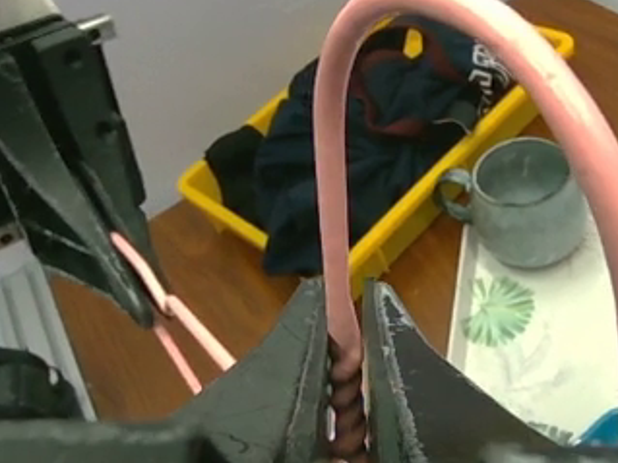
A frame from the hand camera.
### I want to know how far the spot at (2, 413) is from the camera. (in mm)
562 millimeters

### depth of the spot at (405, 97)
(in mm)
702 millimeters

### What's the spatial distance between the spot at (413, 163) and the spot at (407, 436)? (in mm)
633 millimeters

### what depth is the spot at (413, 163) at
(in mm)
699 millimeters

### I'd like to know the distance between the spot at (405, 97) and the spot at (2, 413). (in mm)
424 millimeters

